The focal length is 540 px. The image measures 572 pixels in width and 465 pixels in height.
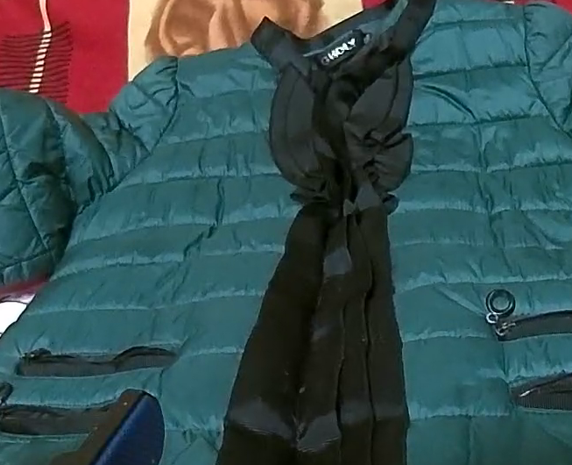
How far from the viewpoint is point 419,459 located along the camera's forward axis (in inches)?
6.87

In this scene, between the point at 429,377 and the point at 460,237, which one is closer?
the point at 429,377

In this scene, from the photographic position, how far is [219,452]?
192mm

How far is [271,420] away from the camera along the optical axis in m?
0.21

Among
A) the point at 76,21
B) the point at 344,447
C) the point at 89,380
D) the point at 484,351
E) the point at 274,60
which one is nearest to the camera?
the point at 344,447

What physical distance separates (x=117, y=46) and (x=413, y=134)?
368 millimetres

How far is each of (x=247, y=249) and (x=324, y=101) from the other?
0.17 metres

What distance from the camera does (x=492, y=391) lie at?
19.7cm

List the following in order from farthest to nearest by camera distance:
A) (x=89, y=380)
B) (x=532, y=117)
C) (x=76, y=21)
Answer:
(x=76, y=21)
(x=532, y=117)
(x=89, y=380)

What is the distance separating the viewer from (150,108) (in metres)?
0.49

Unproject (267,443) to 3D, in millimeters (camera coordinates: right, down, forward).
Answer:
(-9, 80, 197)

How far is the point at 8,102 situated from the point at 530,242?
421 mm

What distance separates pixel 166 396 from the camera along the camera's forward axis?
0.763ft

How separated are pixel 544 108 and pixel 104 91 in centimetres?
46.2

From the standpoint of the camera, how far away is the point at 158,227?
0.40m

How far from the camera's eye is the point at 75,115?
1.482ft

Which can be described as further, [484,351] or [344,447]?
[484,351]

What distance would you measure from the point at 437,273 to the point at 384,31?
0.909 ft

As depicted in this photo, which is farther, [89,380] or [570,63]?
[570,63]

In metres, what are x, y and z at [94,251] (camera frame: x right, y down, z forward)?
(-0.143, 0.013, 0.385)

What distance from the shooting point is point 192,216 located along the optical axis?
0.40 m

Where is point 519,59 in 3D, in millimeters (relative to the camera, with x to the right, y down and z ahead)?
(192, -148, 411)

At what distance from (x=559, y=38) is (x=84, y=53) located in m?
0.52
